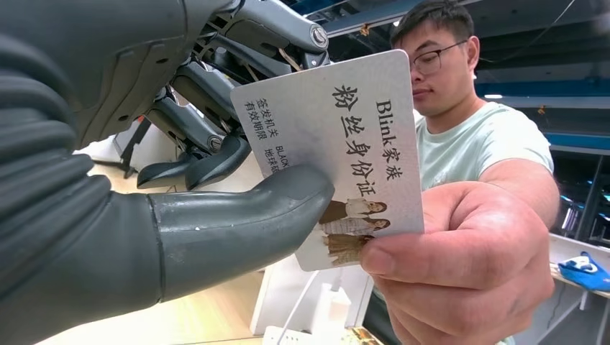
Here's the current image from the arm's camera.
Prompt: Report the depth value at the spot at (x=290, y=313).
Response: 44.3 cm

